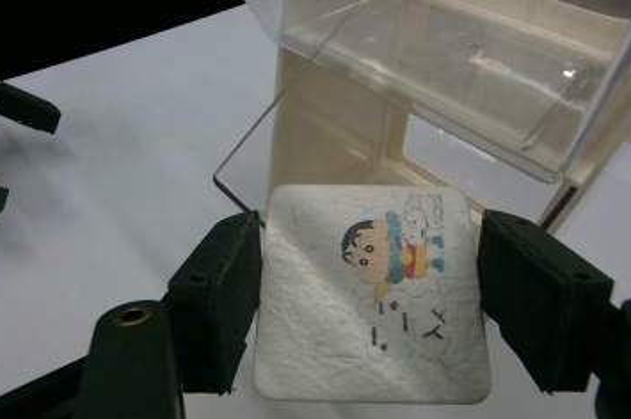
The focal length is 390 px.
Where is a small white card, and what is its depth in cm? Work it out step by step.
Pixel: (370, 324)
Edge pixels: (261, 291), (478, 296)
Apparent span = √((478 - 261)² + (296 - 291)²) = 217 px
True span ≈ 4.9 cm
Depth = focal length × true span / apparent span = 390 × 4.9 / 217 = 8.8 cm
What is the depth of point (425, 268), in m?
0.088
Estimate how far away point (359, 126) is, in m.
0.259
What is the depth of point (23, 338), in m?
0.209
